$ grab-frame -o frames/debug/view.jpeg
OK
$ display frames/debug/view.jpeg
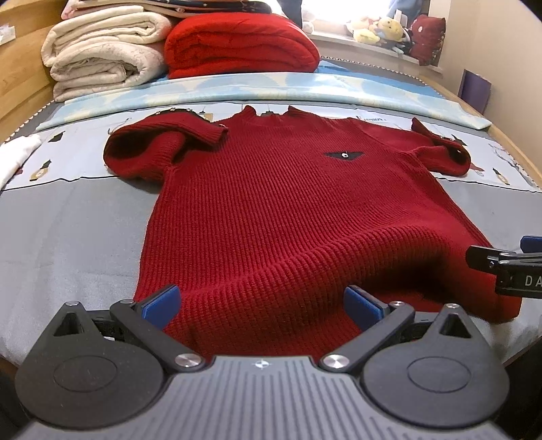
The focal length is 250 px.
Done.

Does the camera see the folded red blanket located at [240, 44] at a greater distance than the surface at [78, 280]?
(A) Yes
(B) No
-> A
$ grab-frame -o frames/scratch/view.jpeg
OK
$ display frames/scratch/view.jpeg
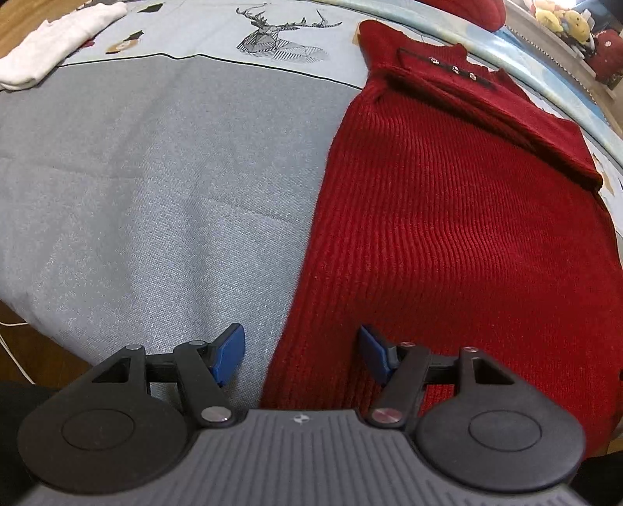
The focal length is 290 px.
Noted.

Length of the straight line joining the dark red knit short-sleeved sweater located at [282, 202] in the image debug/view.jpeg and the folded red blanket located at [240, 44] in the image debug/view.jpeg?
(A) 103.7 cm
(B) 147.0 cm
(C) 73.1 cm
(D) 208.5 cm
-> C
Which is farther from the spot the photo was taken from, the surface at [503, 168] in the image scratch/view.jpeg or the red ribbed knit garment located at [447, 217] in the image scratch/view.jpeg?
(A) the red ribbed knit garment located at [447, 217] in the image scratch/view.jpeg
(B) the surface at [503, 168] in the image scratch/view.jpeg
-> B
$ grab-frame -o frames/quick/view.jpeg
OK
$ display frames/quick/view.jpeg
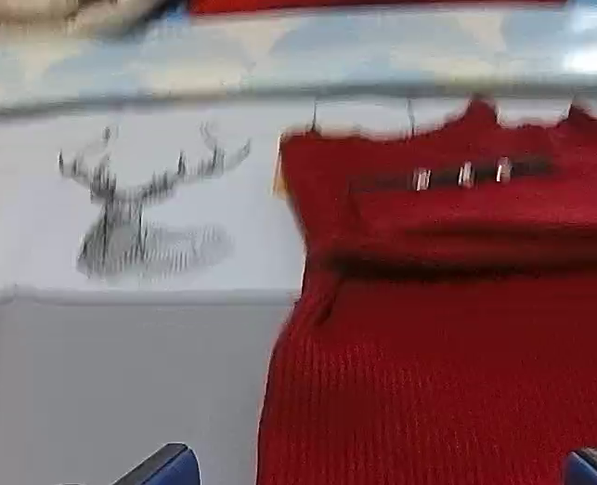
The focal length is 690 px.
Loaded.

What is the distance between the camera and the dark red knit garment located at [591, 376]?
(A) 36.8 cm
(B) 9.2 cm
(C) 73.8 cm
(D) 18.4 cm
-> A
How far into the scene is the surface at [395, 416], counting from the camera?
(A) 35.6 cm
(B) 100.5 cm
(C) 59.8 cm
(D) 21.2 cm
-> A
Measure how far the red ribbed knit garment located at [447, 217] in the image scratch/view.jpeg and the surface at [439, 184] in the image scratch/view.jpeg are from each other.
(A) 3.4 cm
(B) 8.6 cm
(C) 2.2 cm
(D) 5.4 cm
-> A
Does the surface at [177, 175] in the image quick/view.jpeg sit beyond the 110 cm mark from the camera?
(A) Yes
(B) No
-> B
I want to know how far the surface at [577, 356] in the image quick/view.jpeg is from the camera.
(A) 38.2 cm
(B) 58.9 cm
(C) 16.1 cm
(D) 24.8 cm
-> A
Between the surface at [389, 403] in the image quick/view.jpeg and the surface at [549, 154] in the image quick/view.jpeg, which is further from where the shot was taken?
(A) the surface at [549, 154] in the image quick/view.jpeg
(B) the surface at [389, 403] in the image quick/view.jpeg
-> A
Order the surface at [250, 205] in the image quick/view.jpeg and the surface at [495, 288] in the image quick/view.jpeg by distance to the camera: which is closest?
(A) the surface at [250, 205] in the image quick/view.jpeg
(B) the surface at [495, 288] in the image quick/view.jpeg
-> B
